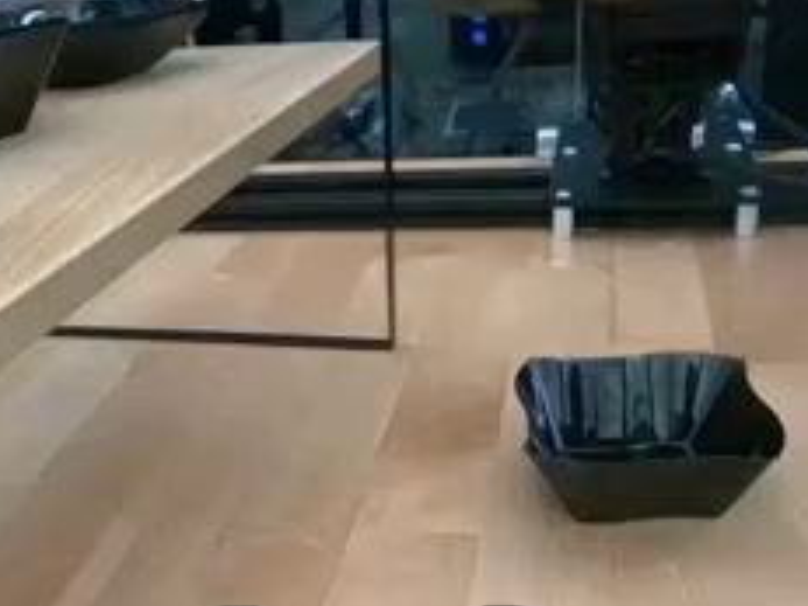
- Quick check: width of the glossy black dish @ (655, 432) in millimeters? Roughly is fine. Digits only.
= 88
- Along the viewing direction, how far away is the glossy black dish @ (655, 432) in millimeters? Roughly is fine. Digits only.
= 418
